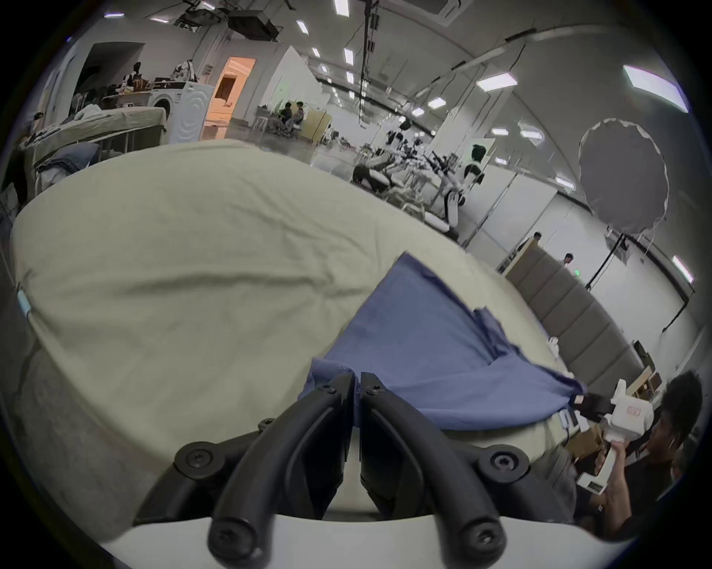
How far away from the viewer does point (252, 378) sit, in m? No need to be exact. approximately 0.15 m
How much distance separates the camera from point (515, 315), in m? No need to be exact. approximately 0.71 m
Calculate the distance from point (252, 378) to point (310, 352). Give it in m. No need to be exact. approximately 0.06 m
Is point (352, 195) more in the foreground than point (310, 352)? no
